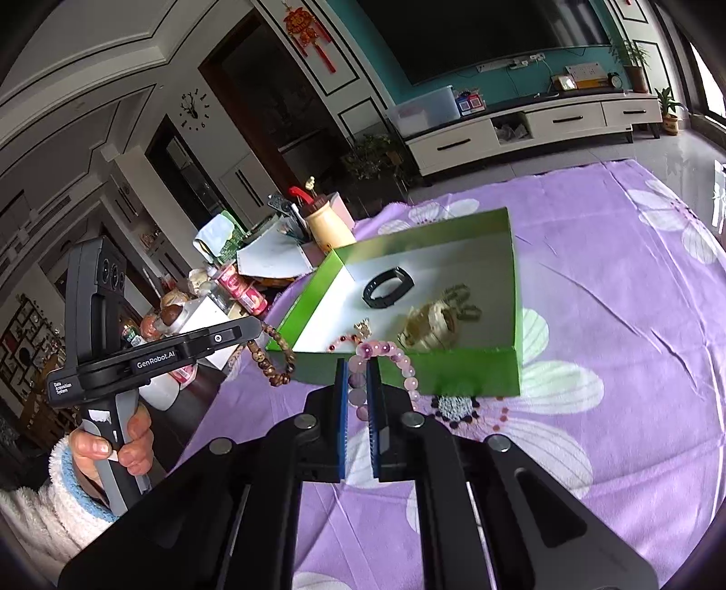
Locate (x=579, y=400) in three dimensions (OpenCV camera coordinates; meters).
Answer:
(0.181, 0.086, 0.164)

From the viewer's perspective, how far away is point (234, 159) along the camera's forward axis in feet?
8.19

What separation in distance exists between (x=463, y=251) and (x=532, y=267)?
98 millimetres

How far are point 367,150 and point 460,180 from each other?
2.359ft

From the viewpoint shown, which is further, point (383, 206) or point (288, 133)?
point (288, 133)

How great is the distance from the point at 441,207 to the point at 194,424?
641mm

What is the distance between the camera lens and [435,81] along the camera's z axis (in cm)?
152.3

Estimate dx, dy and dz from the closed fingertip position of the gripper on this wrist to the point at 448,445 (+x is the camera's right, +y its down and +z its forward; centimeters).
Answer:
(2.2, 0.3, -6.6)

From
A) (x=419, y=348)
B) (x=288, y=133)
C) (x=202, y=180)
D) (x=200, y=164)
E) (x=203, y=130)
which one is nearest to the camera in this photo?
(x=419, y=348)

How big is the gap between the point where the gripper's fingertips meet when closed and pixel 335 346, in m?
0.25

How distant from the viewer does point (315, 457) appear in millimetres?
67

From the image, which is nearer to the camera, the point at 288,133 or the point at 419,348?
the point at 419,348

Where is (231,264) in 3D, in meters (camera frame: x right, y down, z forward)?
(-0.270, -0.064, 0.544)

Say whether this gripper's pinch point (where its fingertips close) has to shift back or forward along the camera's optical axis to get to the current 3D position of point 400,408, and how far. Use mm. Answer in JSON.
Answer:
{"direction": "back", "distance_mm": 45}

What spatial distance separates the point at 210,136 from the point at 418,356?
3.22 m

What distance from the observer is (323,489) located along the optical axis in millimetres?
223

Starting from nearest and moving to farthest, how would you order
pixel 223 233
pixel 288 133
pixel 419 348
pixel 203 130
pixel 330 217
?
pixel 419 348 → pixel 330 217 → pixel 223 233 → pixel 203 130 → pixel 288 133

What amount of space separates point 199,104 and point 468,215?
3.20 metres

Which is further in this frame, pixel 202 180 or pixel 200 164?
pixel 202 180

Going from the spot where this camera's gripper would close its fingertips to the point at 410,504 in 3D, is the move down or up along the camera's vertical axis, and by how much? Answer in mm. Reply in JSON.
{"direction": "down", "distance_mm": 135}

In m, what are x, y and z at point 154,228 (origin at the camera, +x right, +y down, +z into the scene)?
(-2.917, -0.944, 3.131)

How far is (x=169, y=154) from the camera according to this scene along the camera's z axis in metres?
3.01

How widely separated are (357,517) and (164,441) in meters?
0.47

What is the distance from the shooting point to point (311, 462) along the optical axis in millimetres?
65

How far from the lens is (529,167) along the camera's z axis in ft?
4.51

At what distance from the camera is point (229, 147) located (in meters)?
2.39

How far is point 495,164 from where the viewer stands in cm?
159.3
